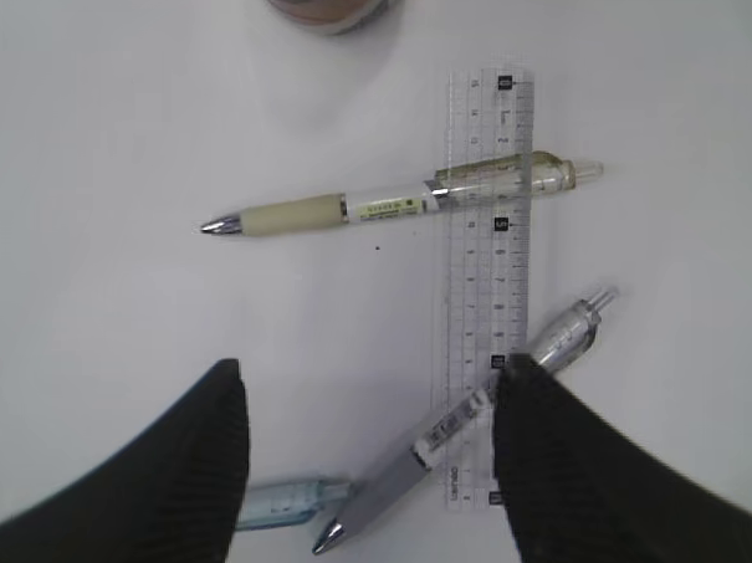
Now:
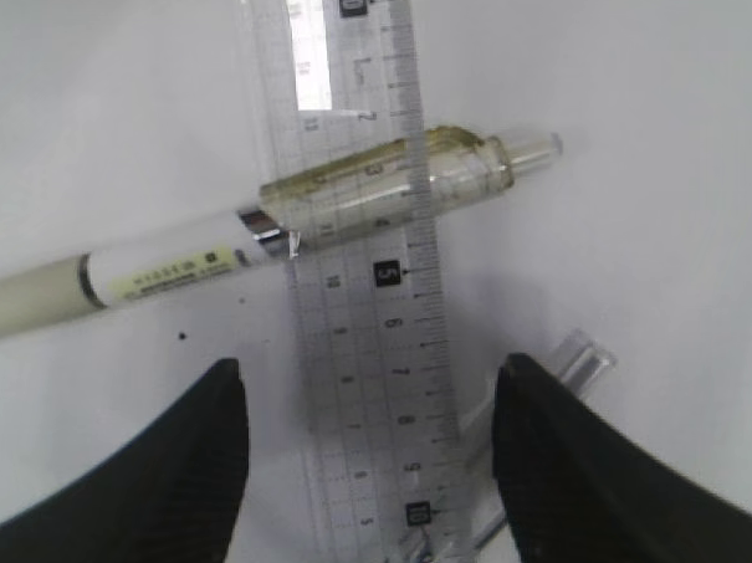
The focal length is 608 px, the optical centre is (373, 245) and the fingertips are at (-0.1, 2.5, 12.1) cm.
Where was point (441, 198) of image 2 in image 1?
[535, 188]
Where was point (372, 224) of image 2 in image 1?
[496, 197]
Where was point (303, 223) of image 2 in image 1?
[460, 192]
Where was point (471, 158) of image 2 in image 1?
[555, 170]
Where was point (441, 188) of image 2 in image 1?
[536, 183]
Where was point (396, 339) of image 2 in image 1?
[500, 261]
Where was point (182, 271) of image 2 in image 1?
[393, 207]
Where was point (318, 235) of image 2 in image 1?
[467, 199]
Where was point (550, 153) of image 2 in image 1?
[596, 173]
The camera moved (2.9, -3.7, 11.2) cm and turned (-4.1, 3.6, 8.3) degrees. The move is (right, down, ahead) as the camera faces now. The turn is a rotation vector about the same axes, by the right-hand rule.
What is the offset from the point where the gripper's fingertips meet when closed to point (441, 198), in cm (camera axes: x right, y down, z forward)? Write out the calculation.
Match in image 1: (535, 188)
Lens distortion: small
Corrected for the turn = (535, 188) rotated by (4.1, -3.6, -8.3) degrees = (483, 125)
Parallax in y = 125 − 198 = -73 px
Pixels from centre = 125 − 245 = -120 px
Depth = (focal length × move down − pixels from centre × move ahead) ÷ parallax = (608 × (-3.7) − (-120) × 11.2) ÷ (-73) = (-2249.6 − (-1344)) ÷ (-73) = -905.6 ÷ (-73) = 12.4 cm
Right of the camera = (x − centre x) × depth ÷ focal length = (441 − 373) × 12.4 ÷ 608 = 1.4 cm
Down from the camera = (y − centre y) × depth ÷ focal length = (198 − 245) × 12.4 ÷ 608 = -1.0 cm
Offset = (right, down, depth) − fingertips = (1.4, -1.0, 12.4) − (-0.1, 2.5, 12.1) = (1.5, -3.5, 0.3) cm
Between the fingers? no
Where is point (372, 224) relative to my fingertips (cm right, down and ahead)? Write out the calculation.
Match in image 1: (496, 197)
Lens distortion: small
Corrected for the turn = (496, 197) rotated by (4.1, -3.6, -8.3) degrees = (446, 139)
Parallax in y = 139 − 224 = -85 px
Pixels from centre = 139 − 245 = -106 px
Depth = (focal length × move down − pixels from centre × move ahead) ÷ parallax = (608 × (-3.7) − (-106) × 11.2) ÷ (-85) = (-2249.6 − (-1187.2)) ÷ (-85) = -1062.4 ÷ (-85) = 12.5 cm
Right of the camera = (x − centre x) × depth ÷ focal length = (372 − 373) × 12.5 ÷ 608 = 0.0 cm
Down from the camera = (y − centre y) × depth ÷ focal length = (224 − 245) × 12.5 ÷ 608 = -0.4 cm
Offset = (right, down, depth) − fingertips = (0.0, -0.4, 12.5) − (-0.1, 2.5, 12.1) = (0.1, -2.9, 0.4) cm
Between the fingers? no
